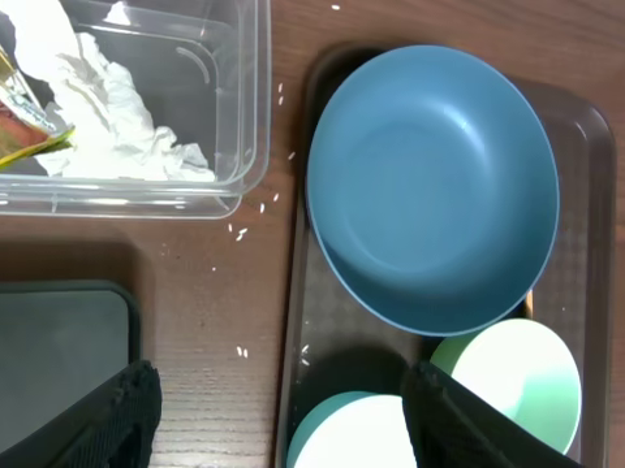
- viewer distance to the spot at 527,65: 39.6 centimetres.
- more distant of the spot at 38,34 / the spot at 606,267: The spot at 606,267.
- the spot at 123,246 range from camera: 27.1 centimetres.
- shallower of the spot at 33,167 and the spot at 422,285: The spot at 33,167.
